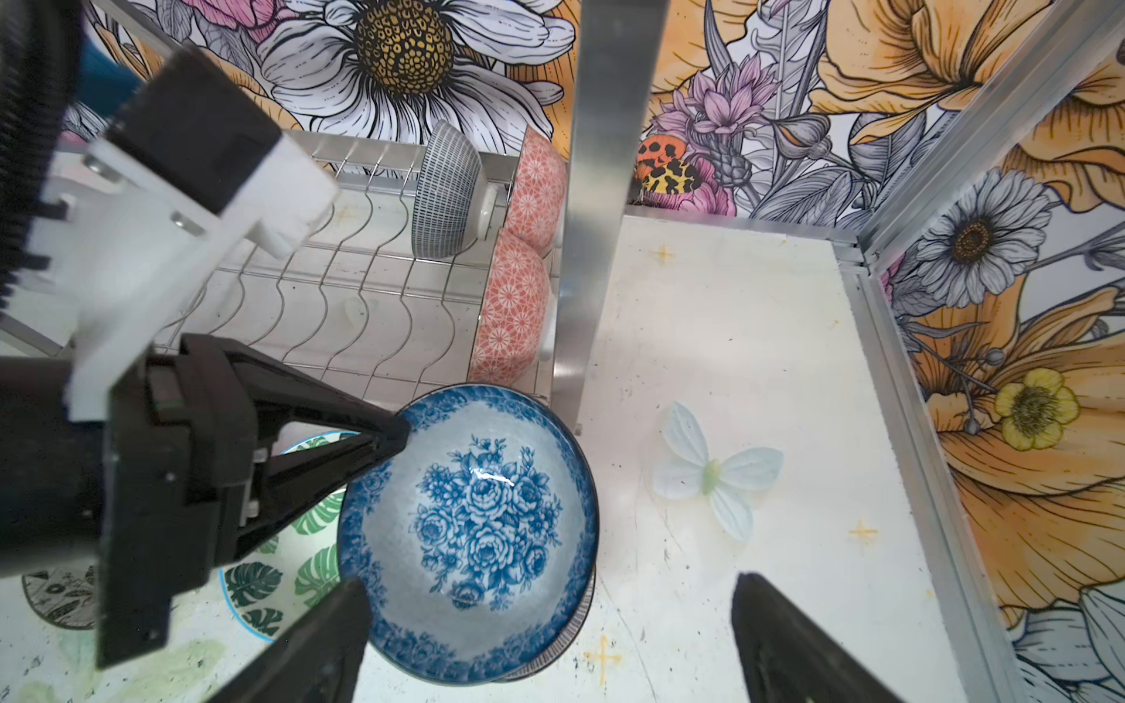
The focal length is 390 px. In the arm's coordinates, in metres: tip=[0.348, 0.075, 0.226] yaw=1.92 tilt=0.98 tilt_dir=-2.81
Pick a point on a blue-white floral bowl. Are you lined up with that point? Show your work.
Blue-white floral bowl: at (466, 543)
Going straight down, the gripper lands at: (542, 603)
Error right in the image ≈ -0.041 m
Error up in the image ≈ 0.028 m
Image right, in the arm's axes = (cos(yaw), sin(yaw)) = (cos(1.92), sin(1.92)) = (-0.342, 0.940)
Image up, in the arm's axes = (-sin(yaw), cos(yaw)) = (-0.940, -0.342)
Move = error right × image right + error up × image up = -0.041 × (-0.342, 0.940) + 0.028 × (-0.940, -0.342) = (-0.012, -0.048) m
Goal = tip + move = (0.348, 0.075) + (-0.012, -0.048) = (0.336, 0.027) m
Length of the move = √((-0.012)² + (-0.048)²) = 0.049 m
Lined up (within 0.02 m)? 0.049 ≥ 0.02, so no
